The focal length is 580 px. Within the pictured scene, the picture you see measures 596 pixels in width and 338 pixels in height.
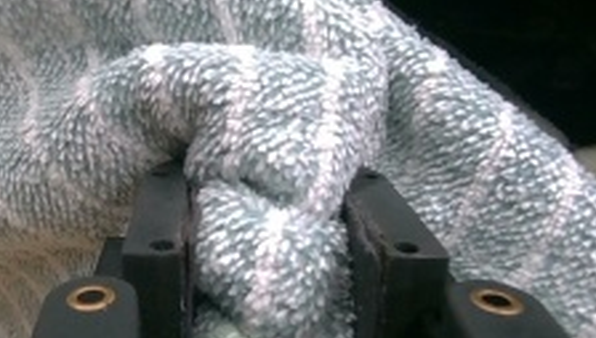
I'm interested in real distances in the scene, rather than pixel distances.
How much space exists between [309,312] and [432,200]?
0.031 metres

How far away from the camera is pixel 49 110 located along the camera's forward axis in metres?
0.096

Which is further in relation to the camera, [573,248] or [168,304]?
[573,248]

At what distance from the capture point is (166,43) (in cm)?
9.7

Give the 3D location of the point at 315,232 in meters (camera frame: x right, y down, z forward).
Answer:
(0.002, 0.010, 0.090)

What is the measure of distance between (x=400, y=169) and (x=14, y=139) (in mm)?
68

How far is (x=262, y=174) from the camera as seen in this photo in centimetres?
9.0

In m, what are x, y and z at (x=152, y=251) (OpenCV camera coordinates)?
(-0.018, 0.010, 0.071)

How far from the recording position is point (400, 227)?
0.084 m

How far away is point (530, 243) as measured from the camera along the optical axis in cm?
9.9

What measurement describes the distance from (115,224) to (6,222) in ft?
0.065

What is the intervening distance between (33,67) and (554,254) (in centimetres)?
9.3

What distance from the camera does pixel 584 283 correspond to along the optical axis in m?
0.098

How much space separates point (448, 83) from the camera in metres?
0.102

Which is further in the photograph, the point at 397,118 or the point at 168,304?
the point at 397,118

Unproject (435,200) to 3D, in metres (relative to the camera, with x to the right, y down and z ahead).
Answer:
(0.022, 0.005, 0.102)

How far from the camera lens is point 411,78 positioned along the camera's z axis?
0.102 meters

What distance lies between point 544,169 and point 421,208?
0.019 meters

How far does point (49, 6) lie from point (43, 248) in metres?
0.045

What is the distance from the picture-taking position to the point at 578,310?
0.320ft

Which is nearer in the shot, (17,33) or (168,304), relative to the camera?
(168,304)
